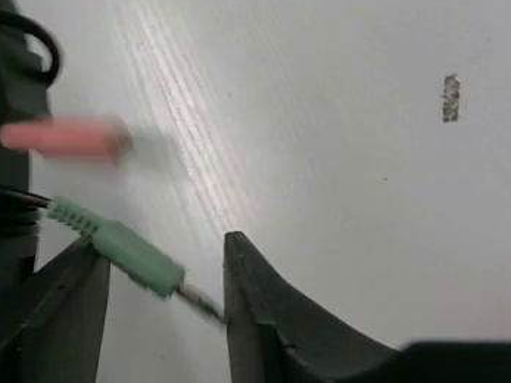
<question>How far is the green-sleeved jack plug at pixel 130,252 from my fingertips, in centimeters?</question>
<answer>Estimated at 2.3 centimeters.</answer>
